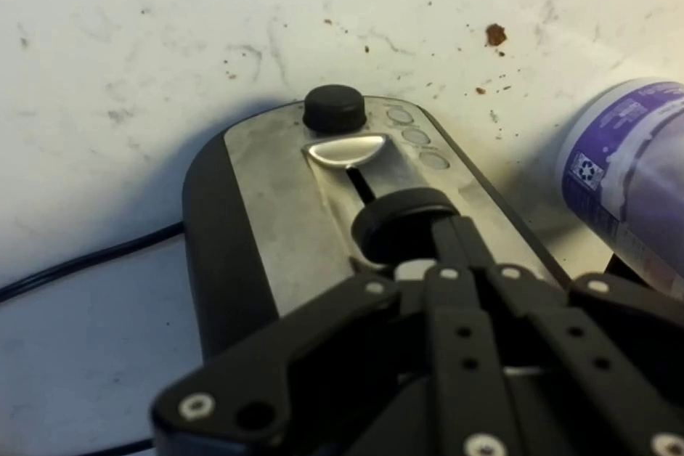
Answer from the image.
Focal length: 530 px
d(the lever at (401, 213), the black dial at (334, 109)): 7.7 cm
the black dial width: 2.7 cm
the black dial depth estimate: 23.2 cm
